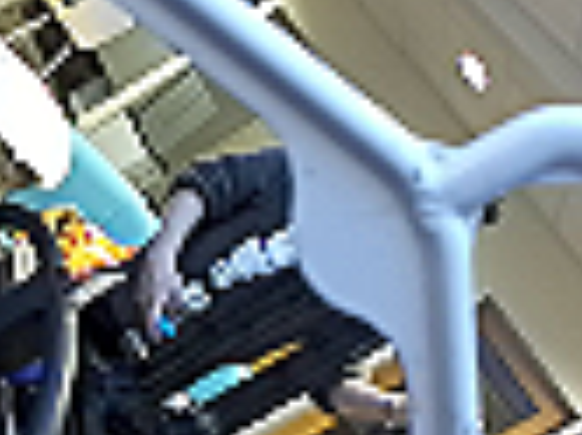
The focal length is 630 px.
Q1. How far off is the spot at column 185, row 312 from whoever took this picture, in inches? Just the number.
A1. 44.8

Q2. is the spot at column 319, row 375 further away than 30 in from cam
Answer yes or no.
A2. yes

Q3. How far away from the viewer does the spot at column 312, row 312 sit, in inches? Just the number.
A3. 45.9

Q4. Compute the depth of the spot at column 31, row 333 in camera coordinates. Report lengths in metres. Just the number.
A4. 0.780

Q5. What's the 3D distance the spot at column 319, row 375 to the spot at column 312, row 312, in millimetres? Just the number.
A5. 192

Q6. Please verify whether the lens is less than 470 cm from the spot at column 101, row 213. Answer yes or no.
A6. yes

